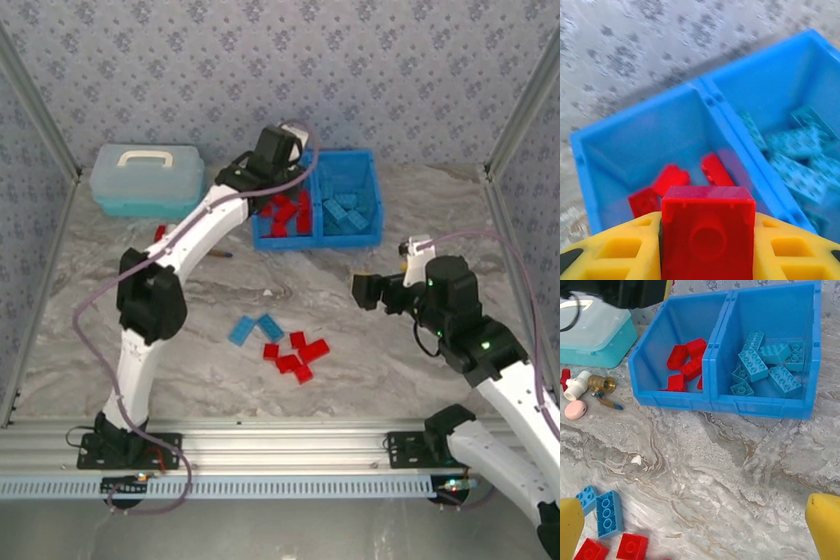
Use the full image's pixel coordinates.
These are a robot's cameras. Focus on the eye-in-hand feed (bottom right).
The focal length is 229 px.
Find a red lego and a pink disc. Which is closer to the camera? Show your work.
Red lego: pixel (631, 546), depth ≈ 30.9 cm
Pink disc: pixel (574, 409), depth ≈ 51.0 cm
Compare the depths: 30.9 < 51.0
Closer: red lego
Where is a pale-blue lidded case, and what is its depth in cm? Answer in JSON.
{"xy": [583, 335], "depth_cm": 51.7}
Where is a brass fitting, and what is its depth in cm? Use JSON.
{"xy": [599, 384], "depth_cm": 51.9}
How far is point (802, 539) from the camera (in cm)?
28.0
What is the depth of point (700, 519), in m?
0.326
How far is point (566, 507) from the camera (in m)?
0.083
